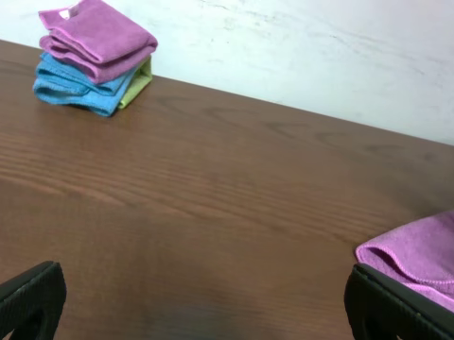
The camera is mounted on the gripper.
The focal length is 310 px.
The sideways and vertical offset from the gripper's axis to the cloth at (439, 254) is 28 cm to the right and 18 cm down.
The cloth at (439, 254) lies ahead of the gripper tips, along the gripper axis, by 21 cm.
